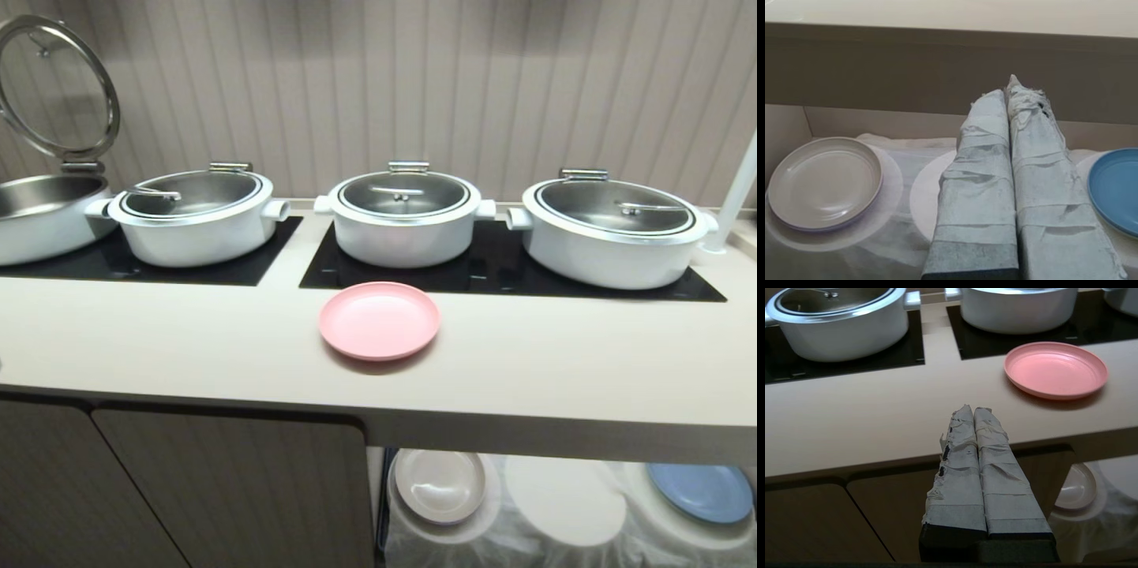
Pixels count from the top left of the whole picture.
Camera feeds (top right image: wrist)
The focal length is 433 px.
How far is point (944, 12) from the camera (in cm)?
37.5
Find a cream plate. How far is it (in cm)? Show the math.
Location: (824, 184)
Edge pixels: (784, 225), (864, 144)
Size in pixels = sqrt((864 - 784)^2 + (225 - 144)^2) = 114 px
Real size: about 19.0 cm
Distance = focal length * real size / size in pixels = 433 * 19.0 / 114 = 72.2 cm
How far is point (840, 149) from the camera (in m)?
0.798
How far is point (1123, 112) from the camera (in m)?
0.406
